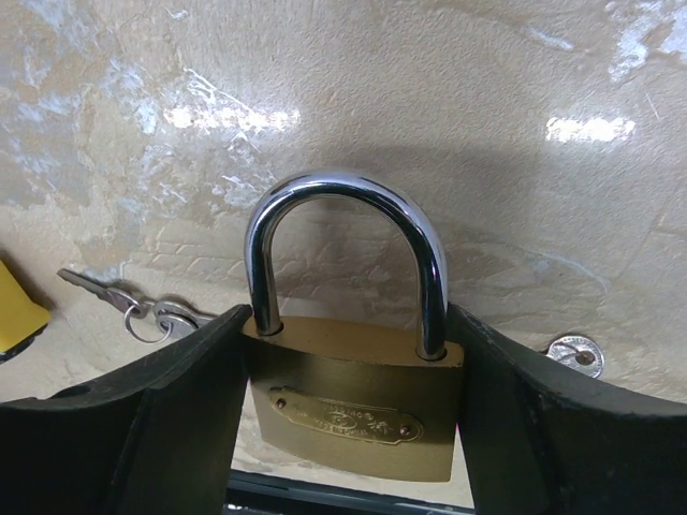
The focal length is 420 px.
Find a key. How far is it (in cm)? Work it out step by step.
Position in the image: (115, 297)
Endpoints: (64, 268), (147, 314)
Span in the image = √((147 - 64)² + (314 - 268)²) = 95 px
True span ≈ 3.8 cm
Depth = focal length · true span / span in the image = 420 · 3.8 / 95 = 16.8 cm
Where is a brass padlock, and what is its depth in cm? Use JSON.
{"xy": [354, 397], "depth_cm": 11.7}
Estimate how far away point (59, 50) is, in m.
0.120
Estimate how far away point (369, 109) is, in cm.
11.4
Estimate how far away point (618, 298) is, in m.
0.134
